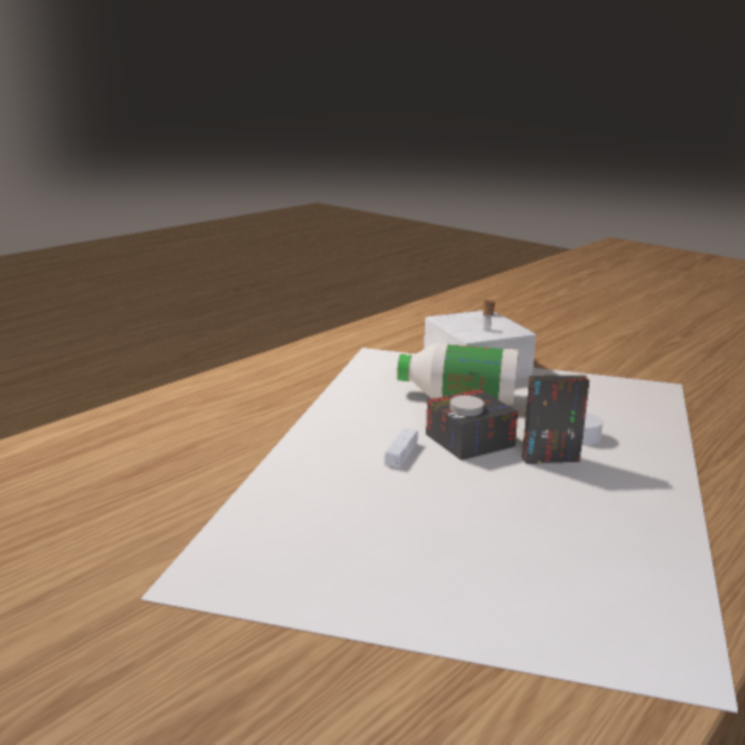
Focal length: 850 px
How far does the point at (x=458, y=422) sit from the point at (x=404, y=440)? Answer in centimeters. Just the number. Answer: 5.4
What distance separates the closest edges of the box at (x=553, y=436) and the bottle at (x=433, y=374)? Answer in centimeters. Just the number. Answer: 9.9
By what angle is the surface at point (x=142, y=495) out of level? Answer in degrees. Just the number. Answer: 0
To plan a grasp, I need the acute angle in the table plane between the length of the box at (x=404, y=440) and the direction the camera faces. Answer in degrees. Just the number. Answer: 19
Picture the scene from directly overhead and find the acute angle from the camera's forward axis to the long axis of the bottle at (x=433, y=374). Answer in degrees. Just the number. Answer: 79
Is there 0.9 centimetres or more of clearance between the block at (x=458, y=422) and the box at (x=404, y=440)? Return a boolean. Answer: True
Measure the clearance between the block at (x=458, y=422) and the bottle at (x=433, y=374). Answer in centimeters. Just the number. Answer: 2.9
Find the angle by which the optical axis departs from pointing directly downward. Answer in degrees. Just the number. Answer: 69
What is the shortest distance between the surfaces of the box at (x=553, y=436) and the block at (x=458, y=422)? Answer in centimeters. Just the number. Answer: 2.1
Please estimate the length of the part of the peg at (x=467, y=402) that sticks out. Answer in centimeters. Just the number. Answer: 0.7
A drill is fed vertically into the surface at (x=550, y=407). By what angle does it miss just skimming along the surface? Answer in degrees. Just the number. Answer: 0
